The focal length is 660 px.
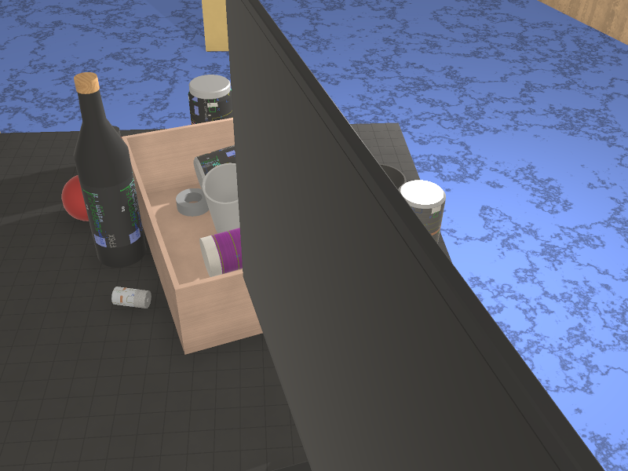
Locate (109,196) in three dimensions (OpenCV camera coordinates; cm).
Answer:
(-29.3, -5.6, 94.9)

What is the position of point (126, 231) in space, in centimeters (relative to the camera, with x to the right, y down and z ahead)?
(-28.2, -0.7, 99.7)

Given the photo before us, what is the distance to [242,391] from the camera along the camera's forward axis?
84.9cm

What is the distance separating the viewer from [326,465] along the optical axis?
1.795 ft

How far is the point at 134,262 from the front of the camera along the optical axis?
1.038 metres

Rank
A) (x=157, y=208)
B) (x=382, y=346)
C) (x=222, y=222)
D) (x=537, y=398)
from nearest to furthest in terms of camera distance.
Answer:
(x=537, y=398) → (x=382, y=346) → (x=222, y=222) → (x=157, y=208)

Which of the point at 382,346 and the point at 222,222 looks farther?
the point at 222,222

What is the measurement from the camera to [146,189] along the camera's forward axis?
1.179 metres

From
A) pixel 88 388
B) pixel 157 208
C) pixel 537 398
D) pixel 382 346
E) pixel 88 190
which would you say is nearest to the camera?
pixel 537 398

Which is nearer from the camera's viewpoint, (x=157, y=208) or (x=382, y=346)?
(x=382, y=346)

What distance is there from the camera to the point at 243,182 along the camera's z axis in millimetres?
690

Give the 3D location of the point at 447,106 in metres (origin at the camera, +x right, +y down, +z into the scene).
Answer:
(0.563, -0.546, 2.797)

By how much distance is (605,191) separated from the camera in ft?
7.599

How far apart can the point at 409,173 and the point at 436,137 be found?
4.561 feet

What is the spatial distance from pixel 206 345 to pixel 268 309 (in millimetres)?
247

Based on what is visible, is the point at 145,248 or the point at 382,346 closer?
the point at 382,346

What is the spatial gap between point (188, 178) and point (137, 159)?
0.329ft

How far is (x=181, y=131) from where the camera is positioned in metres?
1.138

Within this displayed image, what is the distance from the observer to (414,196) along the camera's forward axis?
1.006 m

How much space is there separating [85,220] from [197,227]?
188 mm

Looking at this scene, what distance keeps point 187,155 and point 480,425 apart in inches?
38.58

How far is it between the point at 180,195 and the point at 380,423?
32.65 inches

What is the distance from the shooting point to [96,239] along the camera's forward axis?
1007 mm
